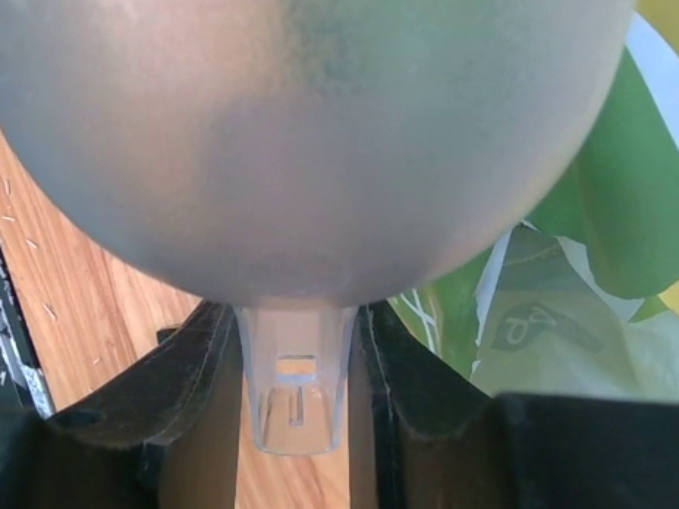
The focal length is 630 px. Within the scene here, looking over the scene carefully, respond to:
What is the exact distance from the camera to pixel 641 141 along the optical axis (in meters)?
0.105

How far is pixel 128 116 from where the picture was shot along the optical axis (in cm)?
7.0

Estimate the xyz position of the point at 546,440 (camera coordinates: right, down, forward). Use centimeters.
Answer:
(1.1, 1.0, 3.5)

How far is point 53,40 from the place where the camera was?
0.066 metres

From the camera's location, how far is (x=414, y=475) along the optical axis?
0.170ft

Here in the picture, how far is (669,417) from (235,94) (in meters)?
0.050

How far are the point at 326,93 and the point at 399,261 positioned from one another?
1.07 inches

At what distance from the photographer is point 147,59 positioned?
65mm

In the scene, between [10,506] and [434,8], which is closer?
[10,506]

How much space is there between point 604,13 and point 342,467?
1.329ft

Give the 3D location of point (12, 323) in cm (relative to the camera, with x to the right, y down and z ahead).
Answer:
(-22.6, 4.8, 41.9)

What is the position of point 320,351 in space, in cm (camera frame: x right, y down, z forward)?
(-0.4, 1.8, 12.1)

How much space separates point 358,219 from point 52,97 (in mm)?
39

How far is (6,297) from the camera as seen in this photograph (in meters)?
0.415

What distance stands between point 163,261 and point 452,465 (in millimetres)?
53

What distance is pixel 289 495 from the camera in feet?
1.456

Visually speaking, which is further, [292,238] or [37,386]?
[37,386]

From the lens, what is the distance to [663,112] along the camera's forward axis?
0.103 metres

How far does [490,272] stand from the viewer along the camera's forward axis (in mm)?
172

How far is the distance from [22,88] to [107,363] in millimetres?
386

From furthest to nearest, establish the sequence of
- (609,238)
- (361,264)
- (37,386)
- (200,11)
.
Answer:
(37,386), (609,238), (361,264), (200,11)

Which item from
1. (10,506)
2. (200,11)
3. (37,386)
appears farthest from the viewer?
(37,386)

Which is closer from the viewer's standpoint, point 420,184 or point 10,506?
point 10,506
